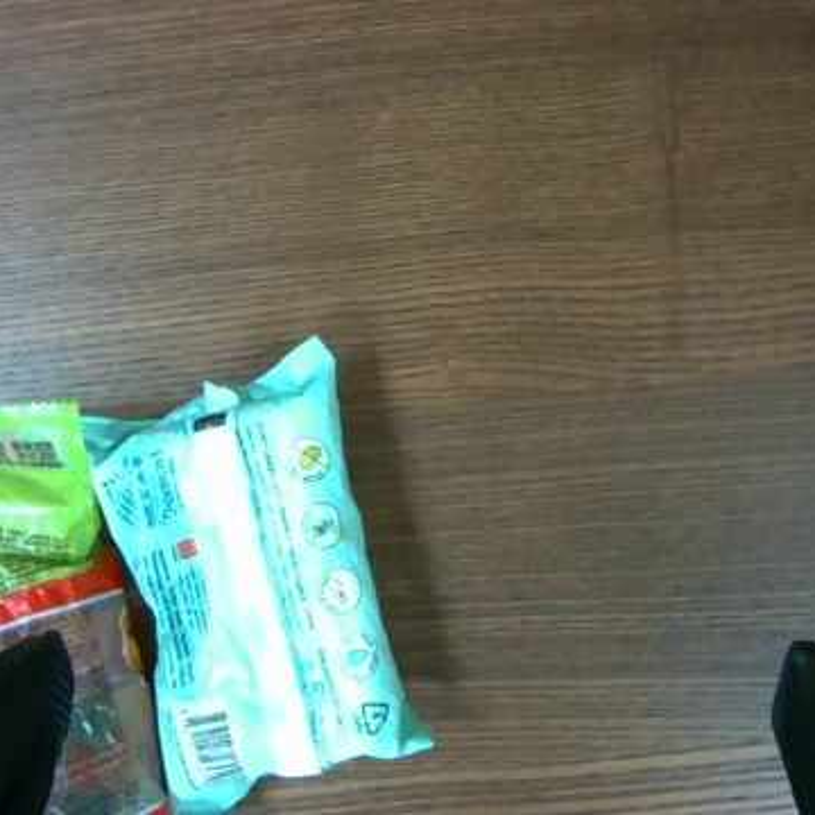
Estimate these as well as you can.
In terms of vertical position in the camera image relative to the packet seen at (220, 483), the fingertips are further down.
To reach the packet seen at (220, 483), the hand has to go left.
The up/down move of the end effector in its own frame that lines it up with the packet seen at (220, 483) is 3.5 cm down.
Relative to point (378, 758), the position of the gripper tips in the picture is higher.
